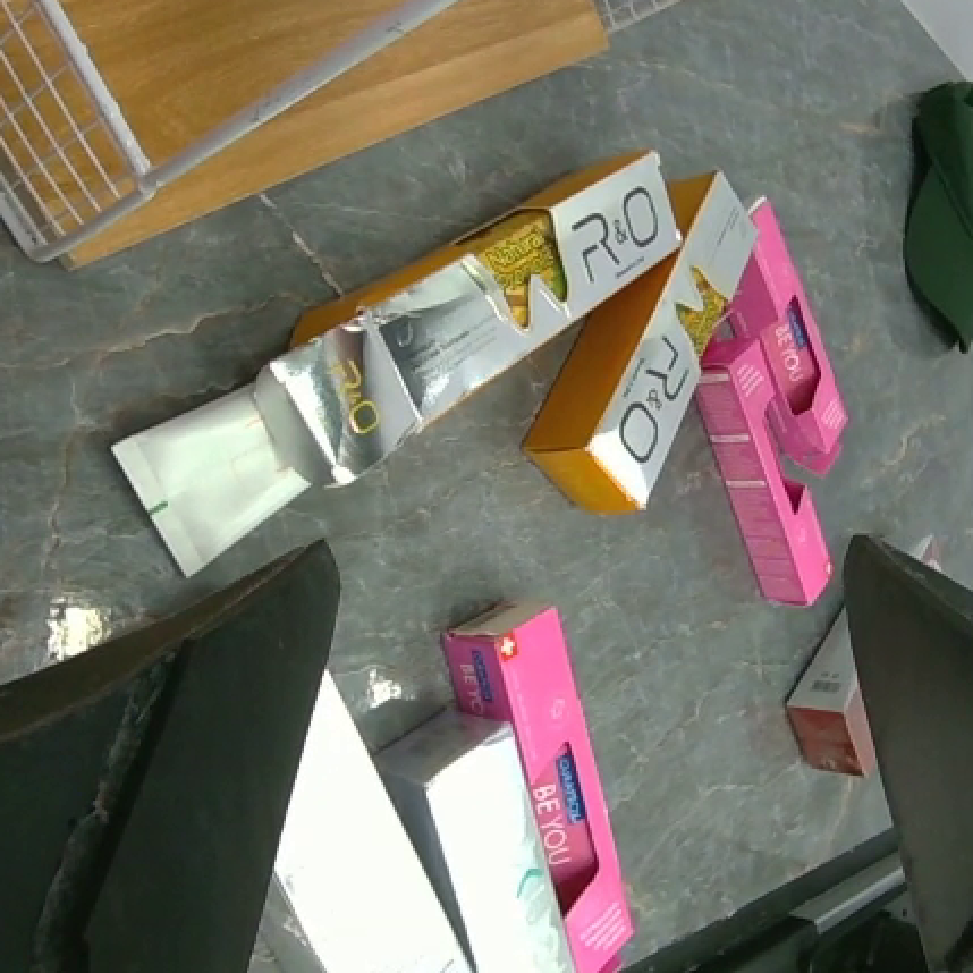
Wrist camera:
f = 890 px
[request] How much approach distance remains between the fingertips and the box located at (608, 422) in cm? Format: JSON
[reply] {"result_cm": 17.6}
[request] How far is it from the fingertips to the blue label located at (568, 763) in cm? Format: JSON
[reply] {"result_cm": 24.9}
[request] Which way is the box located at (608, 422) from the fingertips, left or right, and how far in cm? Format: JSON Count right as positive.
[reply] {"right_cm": 0.7}
